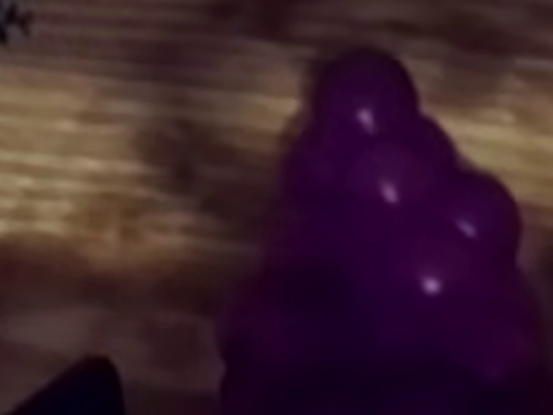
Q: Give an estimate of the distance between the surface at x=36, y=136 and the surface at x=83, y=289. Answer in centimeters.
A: 3.4
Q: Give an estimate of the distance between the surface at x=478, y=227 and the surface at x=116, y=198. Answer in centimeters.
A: 8.1
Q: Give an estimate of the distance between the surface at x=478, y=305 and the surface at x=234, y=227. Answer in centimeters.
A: 6.3
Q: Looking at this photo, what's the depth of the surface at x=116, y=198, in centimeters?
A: 17.9
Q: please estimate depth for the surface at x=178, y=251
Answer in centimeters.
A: 17.8
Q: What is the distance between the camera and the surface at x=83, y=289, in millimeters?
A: 181
